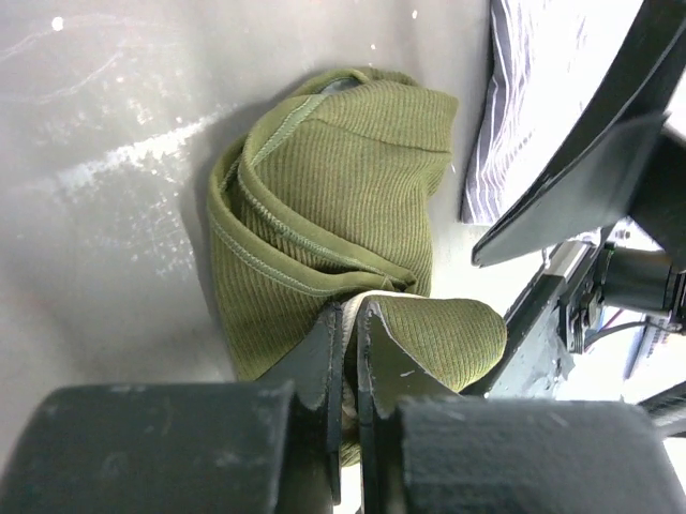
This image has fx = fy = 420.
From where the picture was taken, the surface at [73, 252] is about 0.10 m away.
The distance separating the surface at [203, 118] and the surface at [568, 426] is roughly 0.11 m.
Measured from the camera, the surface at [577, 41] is 0.29 m away.
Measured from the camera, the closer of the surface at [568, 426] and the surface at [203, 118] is the surface at [568, 426].
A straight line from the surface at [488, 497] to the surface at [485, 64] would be 0.23 m long.
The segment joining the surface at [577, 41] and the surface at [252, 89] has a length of 0.27 m.
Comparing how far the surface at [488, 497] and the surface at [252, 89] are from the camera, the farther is the surface at [252, 89].
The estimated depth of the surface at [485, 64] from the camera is 0.21 m.
